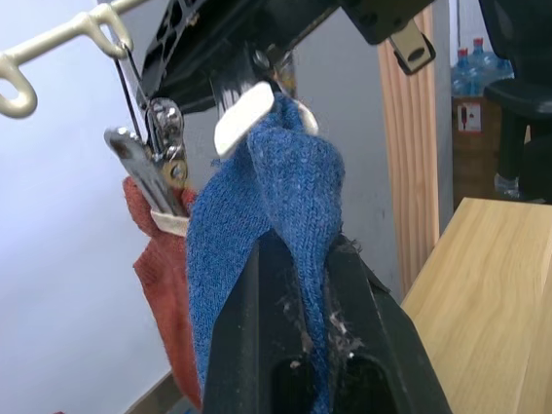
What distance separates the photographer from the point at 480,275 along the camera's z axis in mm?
341

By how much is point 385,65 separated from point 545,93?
72.4 centimetres

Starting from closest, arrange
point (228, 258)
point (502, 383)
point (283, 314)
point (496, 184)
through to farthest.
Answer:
point (283, 314) → point (228, 258) → point (502, 383) → point (496, 184)

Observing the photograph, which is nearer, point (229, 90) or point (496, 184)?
point (229, 90)

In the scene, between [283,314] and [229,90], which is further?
[229,90]

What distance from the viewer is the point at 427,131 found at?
351 mm

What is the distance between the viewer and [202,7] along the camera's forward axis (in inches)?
4.12

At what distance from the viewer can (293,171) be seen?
79 mm

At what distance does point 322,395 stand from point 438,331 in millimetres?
264

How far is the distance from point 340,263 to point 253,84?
65mm

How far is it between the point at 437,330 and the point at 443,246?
0.12 metres

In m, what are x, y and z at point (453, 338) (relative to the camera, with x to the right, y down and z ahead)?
(0.131, 0.098, 0.285)

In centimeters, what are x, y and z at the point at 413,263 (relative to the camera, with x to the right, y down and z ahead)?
(14.9, 6.1, 42.0)

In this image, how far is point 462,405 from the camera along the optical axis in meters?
0.24

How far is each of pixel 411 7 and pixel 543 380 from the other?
0.832 ft

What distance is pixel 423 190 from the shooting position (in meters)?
0.38

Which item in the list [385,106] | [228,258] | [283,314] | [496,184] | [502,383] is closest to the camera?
[283,314]

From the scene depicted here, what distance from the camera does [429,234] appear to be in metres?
0.40

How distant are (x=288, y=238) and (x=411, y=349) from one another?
2.9 centimetres

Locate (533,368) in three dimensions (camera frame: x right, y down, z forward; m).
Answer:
(0.169, 0.106, 0.252)

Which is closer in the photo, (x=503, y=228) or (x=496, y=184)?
(x=503, y=228)

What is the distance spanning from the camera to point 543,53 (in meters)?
0.88

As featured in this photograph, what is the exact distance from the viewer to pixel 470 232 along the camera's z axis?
0.40 meters
